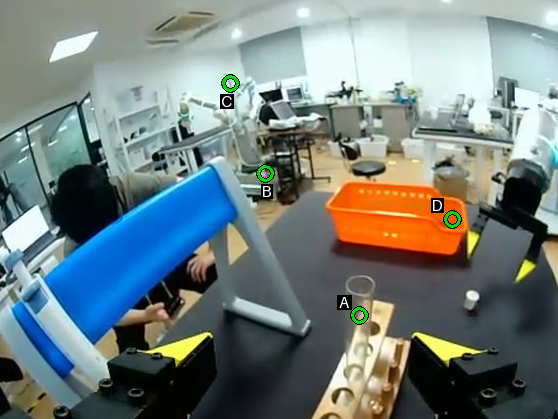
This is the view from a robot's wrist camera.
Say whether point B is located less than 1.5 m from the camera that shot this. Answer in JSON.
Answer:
{"value": false}
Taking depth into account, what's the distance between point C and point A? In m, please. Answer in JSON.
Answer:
{"value_m": 3.18}
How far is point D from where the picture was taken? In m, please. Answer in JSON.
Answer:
{"value_m": 0.53}
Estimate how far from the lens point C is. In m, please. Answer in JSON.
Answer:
{"value_m": 2.87}
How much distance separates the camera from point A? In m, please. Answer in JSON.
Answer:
{"value_m": 0.17}
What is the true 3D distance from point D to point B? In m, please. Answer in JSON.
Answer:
{"value_m": 2.32}
